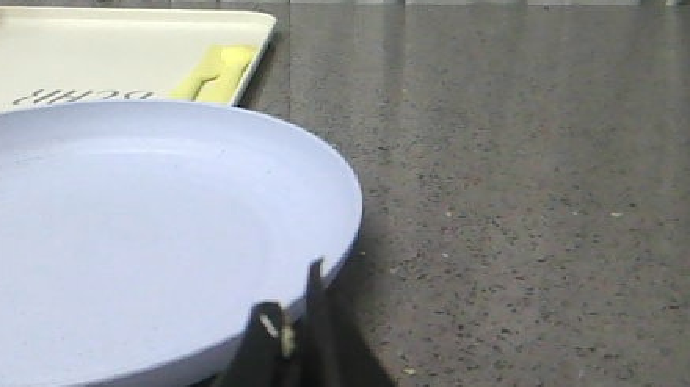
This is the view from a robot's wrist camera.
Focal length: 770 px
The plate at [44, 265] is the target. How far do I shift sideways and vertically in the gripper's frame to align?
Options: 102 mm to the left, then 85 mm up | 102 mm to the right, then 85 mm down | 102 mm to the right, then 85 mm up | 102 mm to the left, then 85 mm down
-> 102 mm to the left, then 85 mm down
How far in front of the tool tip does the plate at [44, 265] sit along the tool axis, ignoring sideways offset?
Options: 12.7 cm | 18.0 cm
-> 18.0 cm
